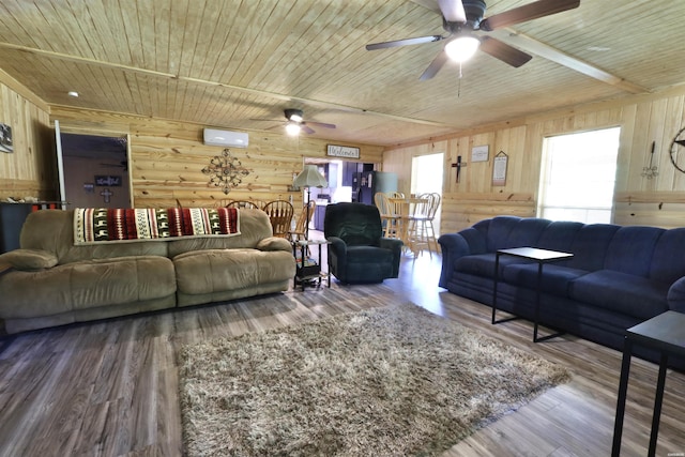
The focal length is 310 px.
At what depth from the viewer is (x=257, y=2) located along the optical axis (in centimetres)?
211

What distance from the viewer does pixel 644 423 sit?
1542mm

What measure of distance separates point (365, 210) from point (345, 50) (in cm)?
202

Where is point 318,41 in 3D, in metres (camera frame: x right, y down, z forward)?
(-0.20, -1.57, 2.61)

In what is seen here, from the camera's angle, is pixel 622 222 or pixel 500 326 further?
pixel 622 222

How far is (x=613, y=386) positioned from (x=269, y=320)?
2.40 m

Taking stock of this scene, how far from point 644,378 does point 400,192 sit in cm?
577

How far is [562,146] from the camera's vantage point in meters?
4.54

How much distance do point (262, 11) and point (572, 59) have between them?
2.68 metres

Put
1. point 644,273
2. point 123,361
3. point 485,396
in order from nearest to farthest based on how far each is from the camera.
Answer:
point 485,396 < point 123,361 < point 644,273

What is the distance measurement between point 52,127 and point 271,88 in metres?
3.84

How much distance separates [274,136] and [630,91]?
5.66 m

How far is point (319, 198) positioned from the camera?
10.1 metres

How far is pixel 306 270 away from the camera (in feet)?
12.0

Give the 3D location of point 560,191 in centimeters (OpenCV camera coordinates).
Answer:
(318, -55, 455)

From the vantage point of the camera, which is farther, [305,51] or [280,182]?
[280,182]

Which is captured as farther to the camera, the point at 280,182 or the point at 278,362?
the point at 280,182

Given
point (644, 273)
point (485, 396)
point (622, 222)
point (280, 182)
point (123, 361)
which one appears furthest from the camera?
point (280, 182)

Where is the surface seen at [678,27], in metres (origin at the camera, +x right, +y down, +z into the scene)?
(2.45, -1.47, 2.27)

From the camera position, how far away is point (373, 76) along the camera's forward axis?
11.0 feet

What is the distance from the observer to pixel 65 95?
4.25m

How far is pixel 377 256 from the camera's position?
12.4 ft

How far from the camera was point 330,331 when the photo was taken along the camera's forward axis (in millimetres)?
2455
